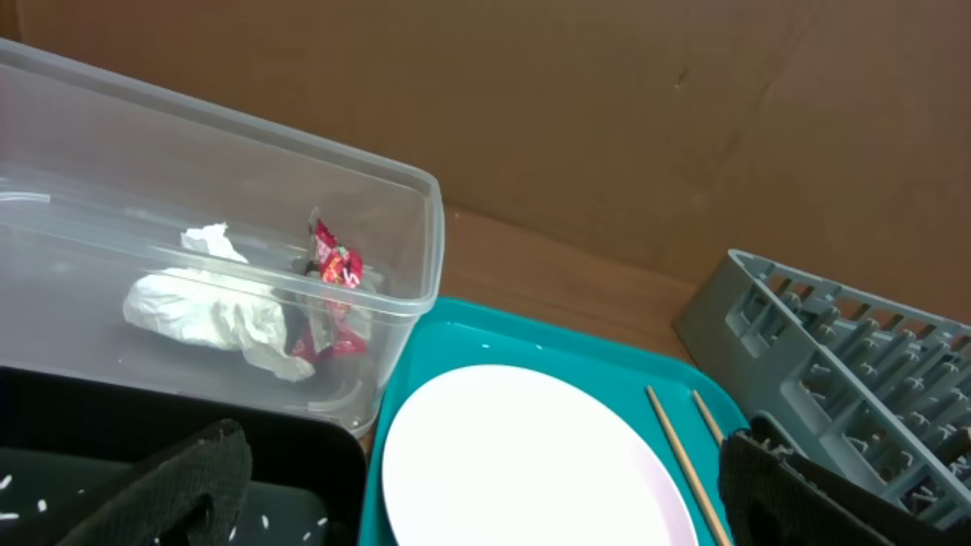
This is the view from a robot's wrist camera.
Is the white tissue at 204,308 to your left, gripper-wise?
yes
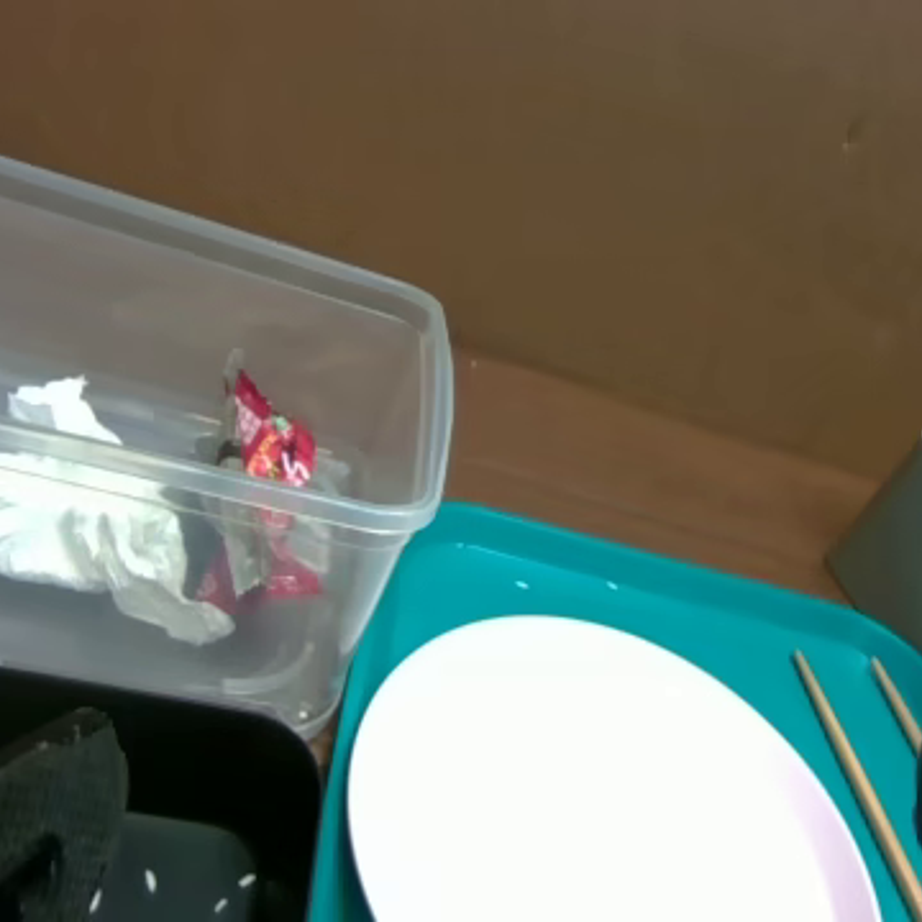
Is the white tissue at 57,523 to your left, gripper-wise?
yes
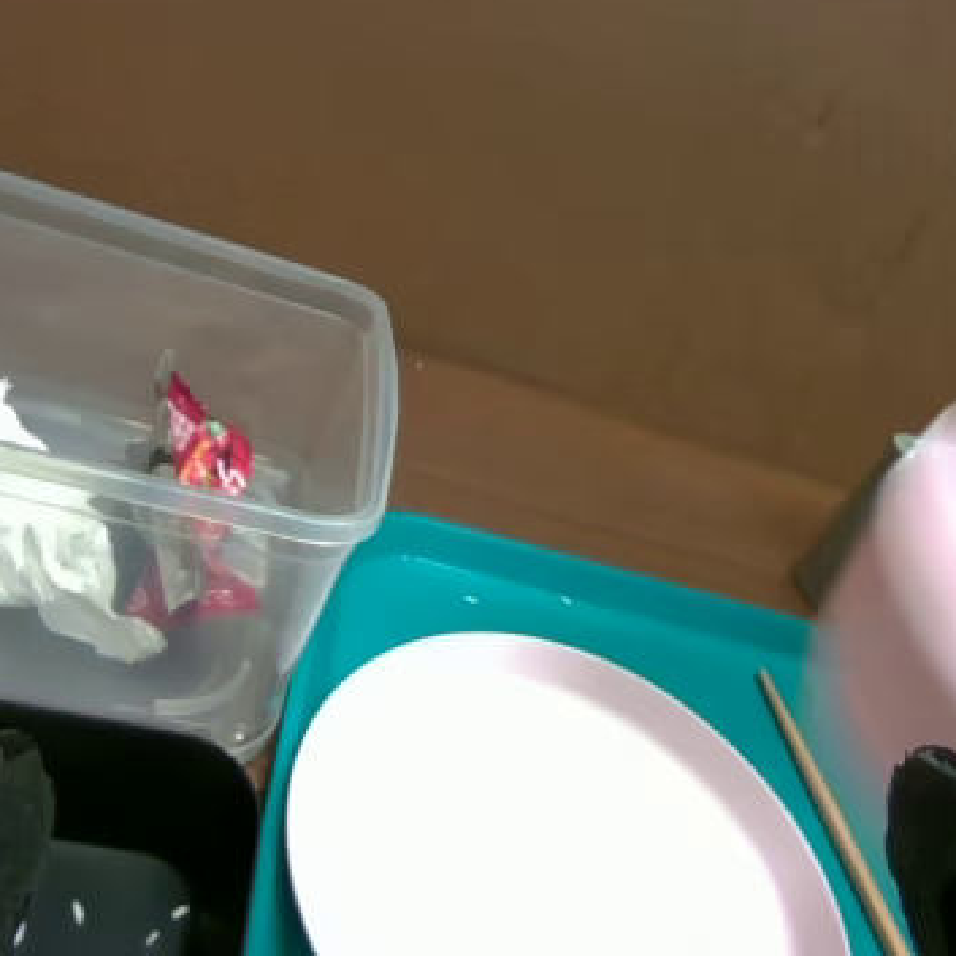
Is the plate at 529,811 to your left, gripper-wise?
no
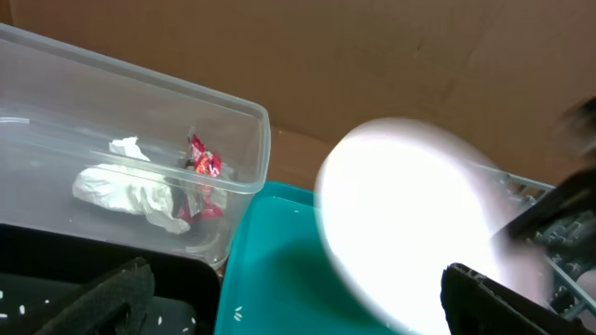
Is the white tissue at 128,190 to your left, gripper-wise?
yes
